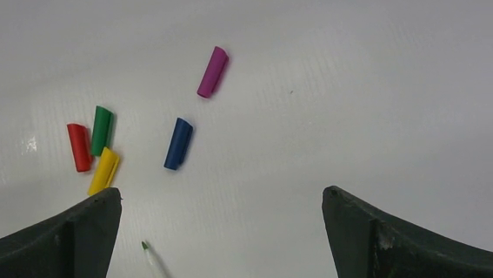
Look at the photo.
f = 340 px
Viewed from the camera, which direction does the yellow cap located at (x=109, y=159) move if it trades places with the blue cap located at (x=183, y=129): right or left?
=> right
To wedge a folded napkin into the gap between the blue cap located at (x=183, y=129) and the yellow cap located at (x=109, y=159), which side of the blue cap located at (x=183, y=129) should it go against, from the camera's view: left or right?
=> left
